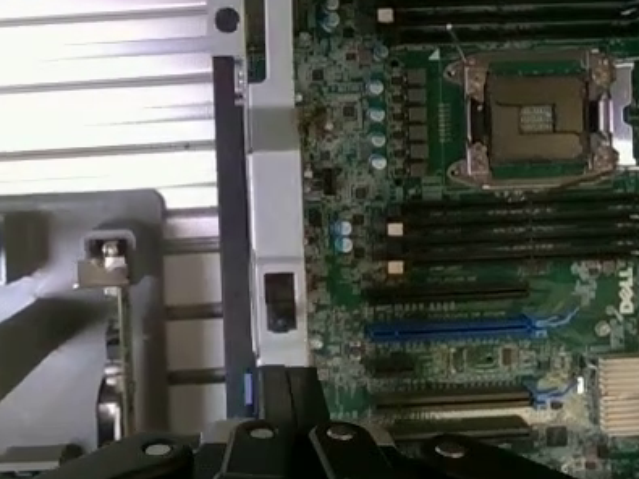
In the wrist camera's frame, what's the left/right, up/down and forward/back translation from the green motherboard at (533, 178) to the square processor socket at (536, 104)?
=> right 2 mm; up 42 mm; back 1 mm
Compared with 51 mm, is the square processor socket narrower?
=> no
